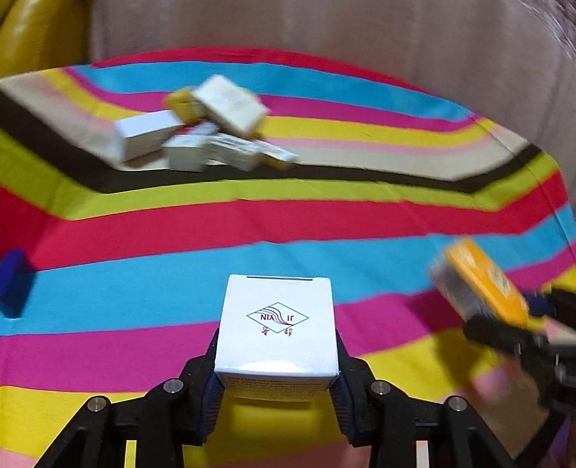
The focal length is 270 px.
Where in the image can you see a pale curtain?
[324,21]

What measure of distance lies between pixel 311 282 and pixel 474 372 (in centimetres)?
16.2

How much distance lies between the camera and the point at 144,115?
278mm

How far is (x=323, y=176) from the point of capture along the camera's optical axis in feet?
1.078

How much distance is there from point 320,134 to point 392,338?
0.347 m

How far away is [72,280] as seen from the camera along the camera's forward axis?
155mm

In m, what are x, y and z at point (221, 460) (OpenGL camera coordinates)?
(-0.032, -0.109, -0.092)

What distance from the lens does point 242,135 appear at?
1.081 feet

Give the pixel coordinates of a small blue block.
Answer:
(11, 282)

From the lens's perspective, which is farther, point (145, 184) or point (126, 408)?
point (145, 184)

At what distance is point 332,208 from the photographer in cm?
27.4

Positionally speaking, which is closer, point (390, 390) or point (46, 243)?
point (390, 390)

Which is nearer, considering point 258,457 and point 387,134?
point 258,457

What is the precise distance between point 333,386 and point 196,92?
0.364 m

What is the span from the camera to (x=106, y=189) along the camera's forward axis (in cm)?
24.4

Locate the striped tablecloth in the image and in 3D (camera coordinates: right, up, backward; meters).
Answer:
(106,347), at (-0.111, -0.067, -0.125)

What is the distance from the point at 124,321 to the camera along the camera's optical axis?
0.466ft

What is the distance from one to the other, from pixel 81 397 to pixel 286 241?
0.191m

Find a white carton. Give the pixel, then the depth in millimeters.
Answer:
[278, 326], 91 millimeters

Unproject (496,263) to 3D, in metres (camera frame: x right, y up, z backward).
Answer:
(0.262, -0.028, -0.259)

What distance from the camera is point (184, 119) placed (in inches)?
12.13
